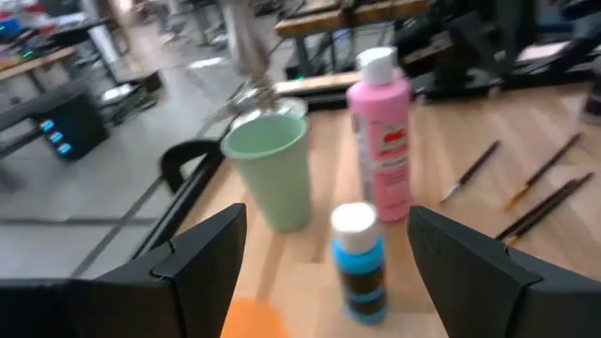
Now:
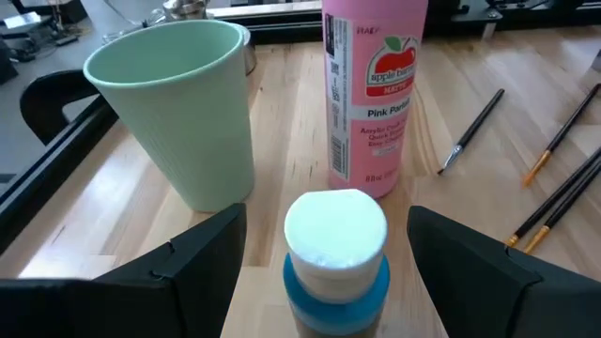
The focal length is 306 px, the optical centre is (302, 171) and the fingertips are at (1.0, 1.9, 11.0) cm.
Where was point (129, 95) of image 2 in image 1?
[251, 164]
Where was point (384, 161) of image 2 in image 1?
[396, 195]
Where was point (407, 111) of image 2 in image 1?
[407, 163]
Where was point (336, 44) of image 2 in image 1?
[360, 128]
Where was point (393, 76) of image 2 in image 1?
[394, 144]
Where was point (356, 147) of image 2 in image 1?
[377, 186]
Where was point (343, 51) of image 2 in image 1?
[364, 132]
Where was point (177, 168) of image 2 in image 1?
[268, 203]
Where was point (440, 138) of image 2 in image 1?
[447, 178]
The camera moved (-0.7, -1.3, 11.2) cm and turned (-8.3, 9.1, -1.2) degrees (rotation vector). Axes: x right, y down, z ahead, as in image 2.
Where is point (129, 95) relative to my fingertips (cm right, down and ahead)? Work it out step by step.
In image 1: (251, 164)
Lens distortion: small
Corrected for the turn = (251, 164) rotated by (8.3, -9.1, 1.2) degrees = (199, 116)
Shift in x = 199 - 129 = 70 px
Pixels from centre = 199 - 302 = -103 px
Depth = (focal length * move right - pixels from centre * move ahead) / shift = (306 * (-0.7) - (-103) * 11.2) / 70 = (-214.2 - (-1153.6)) / 70 = 939.4 / 70 = 13.4 cm
Right of the camera = (x - centre x) * depth / focal length = (129 - 302) * 13.4 / 306 = -7.6 cm
Down from the camera = (y - centre y) * depth / focal length = (95 - 171) * 13.4 / 306 = -3.3 cm
From the fingertips = (right, down, depth) - fingertips = (-7.6, -3.3, 13.4) - (1.0, 1.9, 11.0) = (-8.6, -5.2, 2.4) cm
Would closing now pinch that exact spot? no
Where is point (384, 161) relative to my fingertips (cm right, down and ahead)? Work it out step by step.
In image 1: (396, 195)
Lens distortion: small
Corrected for the turn = (396, 195) rotated by (8.3, -9.1, 1.2) degrees = (345, 152)
Shift in x = 345 - 384 = -39 px
Pixels from centre = 345 - 302 = 43 px
Depth = (focal length * move right - pixels from centre * move ahead) / shift = (306 * (-0.7) - 43 * 11.2) / (-39) = (-214.2 - 481.6) / (-39) = -695.8 / (-39) = 17.8 cm
Right of the camera = (x - centre x) * depth / focal length = (384 - 302) * 17.8 / 306 = 4.8 cm
Down from the camera = (y - centre y) * depth / focal length = (161 - 171) * 17.8 / 306 = -0.6 cm
From the fingertips = (right, down, depth) - fingertips = (4.8, -0.6, 17.8) - (1.0, 1.9, 11.0) = (3.8, -2.5, 6.8) cm
Would closing now pinch that exact spot? no
